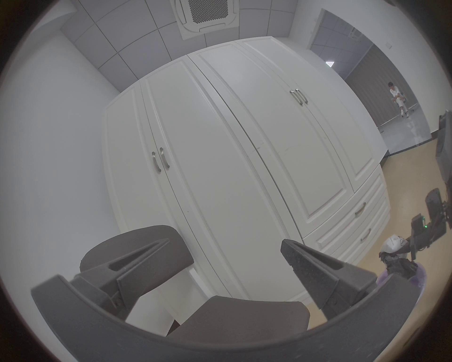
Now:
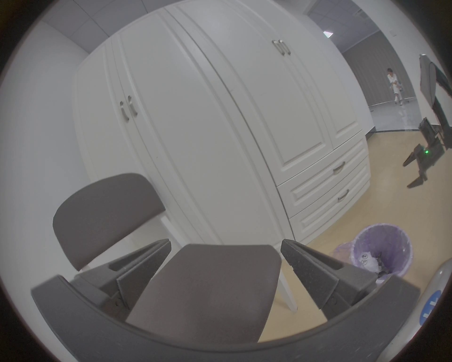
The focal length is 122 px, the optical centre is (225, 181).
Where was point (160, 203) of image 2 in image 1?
[189, 256]
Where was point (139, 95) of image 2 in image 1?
[171, 148]
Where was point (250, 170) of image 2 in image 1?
[277, 225]
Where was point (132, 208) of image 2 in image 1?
[163, 261]
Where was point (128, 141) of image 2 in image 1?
[159, 192]
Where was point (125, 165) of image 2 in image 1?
[154, 214]
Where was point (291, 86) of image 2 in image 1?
[311, 137]
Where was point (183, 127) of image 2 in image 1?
[214, 184]
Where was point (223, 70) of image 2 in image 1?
[249, 128]
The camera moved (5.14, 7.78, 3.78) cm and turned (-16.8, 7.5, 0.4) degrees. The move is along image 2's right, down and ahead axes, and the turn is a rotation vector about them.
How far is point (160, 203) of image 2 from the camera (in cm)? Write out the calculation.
Match in image 1: (189, 256)
Lens distortion: too large to triangulate
Depth by eye ~ 42.6 cm
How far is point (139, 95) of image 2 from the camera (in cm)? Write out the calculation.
Match in image 1: (171, 148)
Lens distortion: too large to triangulate
Depth by eye ~ 38.5 cm
